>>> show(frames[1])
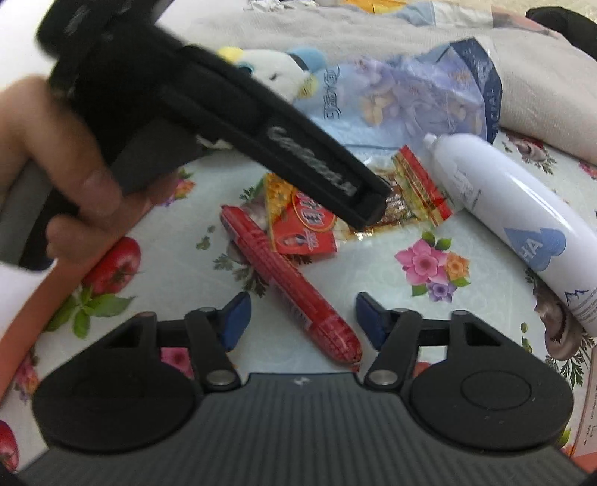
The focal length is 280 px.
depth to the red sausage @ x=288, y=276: 16.8 cm
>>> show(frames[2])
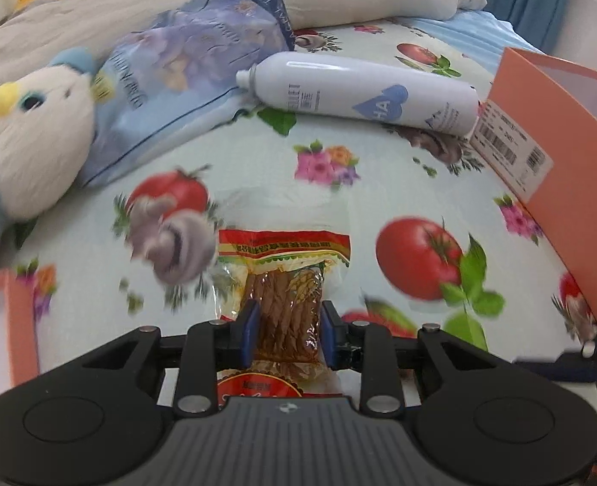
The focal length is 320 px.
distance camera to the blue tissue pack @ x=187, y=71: 25.6 cm
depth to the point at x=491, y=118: 25.3 cm
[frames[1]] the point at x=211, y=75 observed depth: 7.6 cm
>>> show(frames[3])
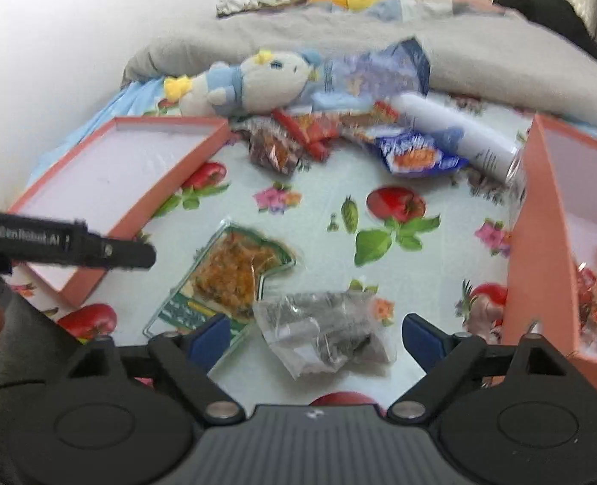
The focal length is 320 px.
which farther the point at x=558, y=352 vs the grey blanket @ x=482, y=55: the grey blanket @ x=482, y=55
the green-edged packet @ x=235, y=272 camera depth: 28.3 cm
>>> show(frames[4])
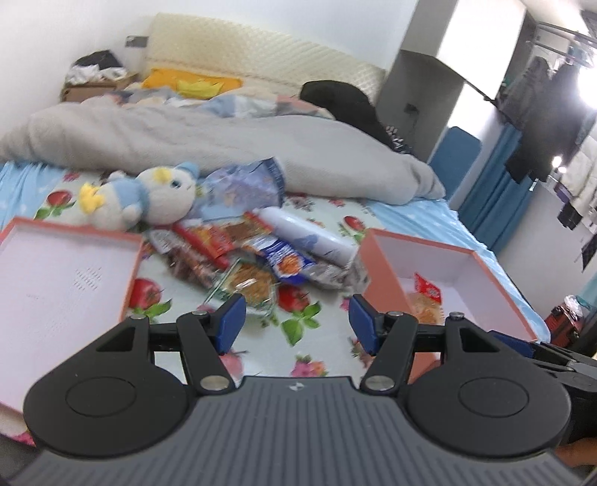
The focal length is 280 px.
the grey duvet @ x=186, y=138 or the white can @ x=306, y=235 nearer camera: the white can
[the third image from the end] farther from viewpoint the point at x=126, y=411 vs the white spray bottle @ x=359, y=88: the white spray bottle @ x=359, y=88
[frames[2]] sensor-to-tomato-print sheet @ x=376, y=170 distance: 25.8 cm
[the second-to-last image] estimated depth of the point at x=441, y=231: 31.5 cm
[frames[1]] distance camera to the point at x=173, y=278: 19.3 cm
